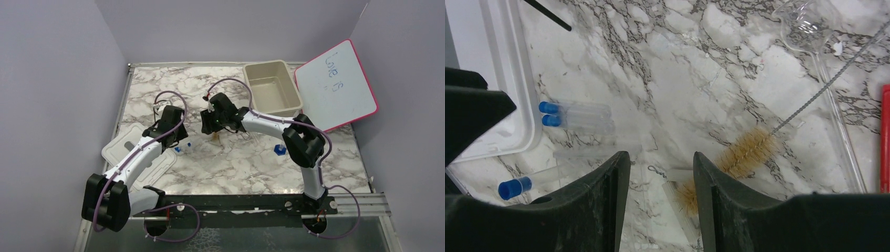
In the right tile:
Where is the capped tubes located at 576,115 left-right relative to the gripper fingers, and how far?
9.2 cm to the left.
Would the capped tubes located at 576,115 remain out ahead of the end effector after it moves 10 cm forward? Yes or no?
no
